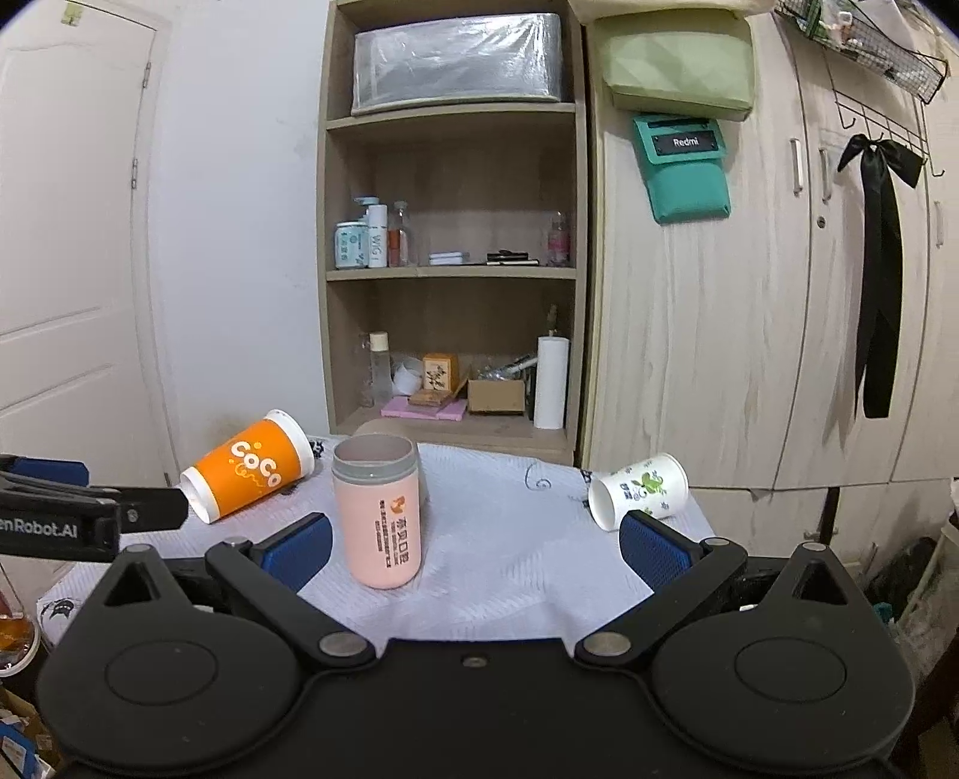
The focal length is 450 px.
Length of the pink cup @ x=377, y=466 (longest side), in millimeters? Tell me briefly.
119 millimetres, roughly.
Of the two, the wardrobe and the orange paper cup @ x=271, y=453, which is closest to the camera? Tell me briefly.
The orange paper cup, by the look of it.
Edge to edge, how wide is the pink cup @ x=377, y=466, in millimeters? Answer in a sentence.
That'd be about 57 millimetres.
